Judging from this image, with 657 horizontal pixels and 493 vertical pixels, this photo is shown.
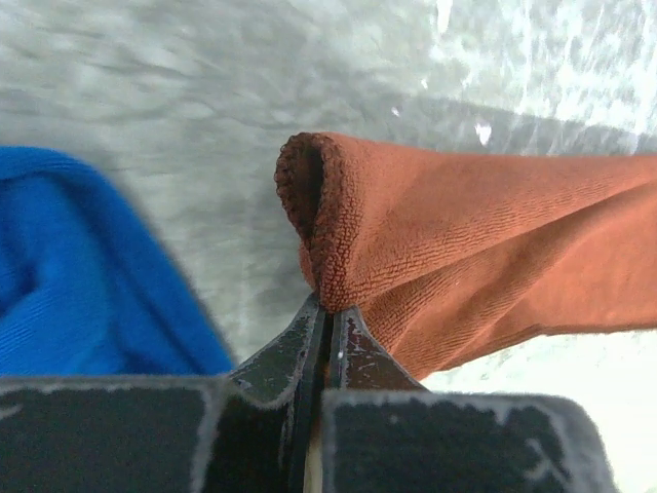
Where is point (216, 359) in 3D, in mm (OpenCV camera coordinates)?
(-57, 58, 231)

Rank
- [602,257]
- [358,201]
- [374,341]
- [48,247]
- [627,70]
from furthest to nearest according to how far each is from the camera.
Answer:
[602,257]
[627,70]
[48,247]
[358,201]
[374,341]

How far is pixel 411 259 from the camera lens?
0.537 ft

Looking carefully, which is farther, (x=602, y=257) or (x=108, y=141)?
(x=602, y=257)

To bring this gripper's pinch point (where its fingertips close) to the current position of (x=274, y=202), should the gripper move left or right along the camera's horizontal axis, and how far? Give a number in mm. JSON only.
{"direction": "left", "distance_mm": 30}

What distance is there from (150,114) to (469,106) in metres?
0.17

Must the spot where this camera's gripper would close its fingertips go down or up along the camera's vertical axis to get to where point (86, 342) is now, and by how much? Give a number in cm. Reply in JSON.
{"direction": "down", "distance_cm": 2.2}

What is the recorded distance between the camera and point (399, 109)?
0.24m

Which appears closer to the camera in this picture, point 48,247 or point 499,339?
point 48,247

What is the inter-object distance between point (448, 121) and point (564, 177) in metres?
0.08

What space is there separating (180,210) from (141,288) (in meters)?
0.04

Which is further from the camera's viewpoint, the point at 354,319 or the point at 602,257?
the point at 602,257

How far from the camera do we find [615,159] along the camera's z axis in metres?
0.31

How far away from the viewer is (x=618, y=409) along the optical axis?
417mm

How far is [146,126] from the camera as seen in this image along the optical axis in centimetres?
20.0

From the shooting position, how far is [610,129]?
1.018ft

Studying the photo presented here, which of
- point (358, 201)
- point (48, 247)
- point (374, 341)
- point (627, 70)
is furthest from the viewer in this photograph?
point (627, 70)

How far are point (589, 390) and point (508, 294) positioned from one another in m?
0.19

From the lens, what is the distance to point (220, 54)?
20.3 cm

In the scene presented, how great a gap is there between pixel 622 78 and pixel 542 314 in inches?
7.07

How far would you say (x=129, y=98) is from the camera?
0.20 metres

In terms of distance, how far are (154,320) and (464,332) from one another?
0.597 ft

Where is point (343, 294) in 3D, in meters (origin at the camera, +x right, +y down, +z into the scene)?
(0.005, 0.014, 0.132)

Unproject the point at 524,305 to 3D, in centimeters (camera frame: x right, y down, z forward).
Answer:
(14.2, 4.3, 31.2)

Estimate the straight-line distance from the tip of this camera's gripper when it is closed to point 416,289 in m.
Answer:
0.09

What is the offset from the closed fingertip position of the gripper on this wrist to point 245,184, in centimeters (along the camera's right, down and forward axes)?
(-4.3, -4.9, 7.3)

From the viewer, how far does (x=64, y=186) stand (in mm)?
180
